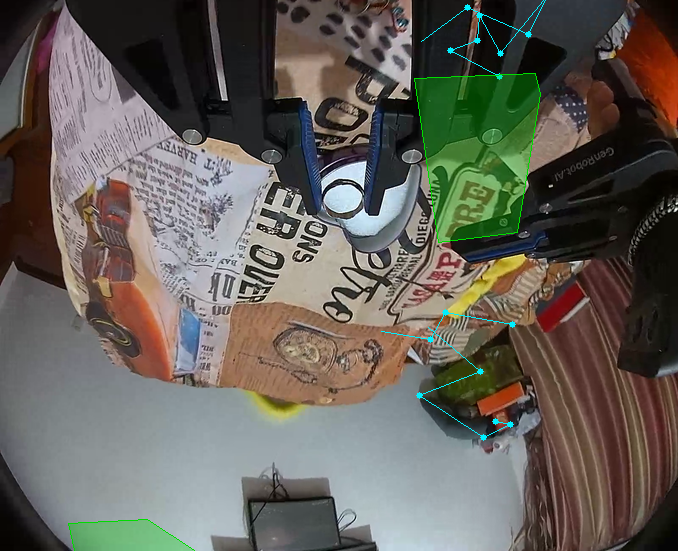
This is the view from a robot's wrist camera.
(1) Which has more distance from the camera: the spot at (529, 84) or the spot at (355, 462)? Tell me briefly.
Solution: That's the spot at (355, 462).
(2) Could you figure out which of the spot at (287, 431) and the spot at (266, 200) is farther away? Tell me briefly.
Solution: The spot at (287, 431) is the farther one.
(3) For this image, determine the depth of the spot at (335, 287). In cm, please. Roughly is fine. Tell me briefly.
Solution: It's about 35cm away.
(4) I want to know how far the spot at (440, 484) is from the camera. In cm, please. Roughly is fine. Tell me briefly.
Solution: I'd say 112cm.
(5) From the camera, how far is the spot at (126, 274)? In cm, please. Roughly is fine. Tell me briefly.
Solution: Looks like 34cm.
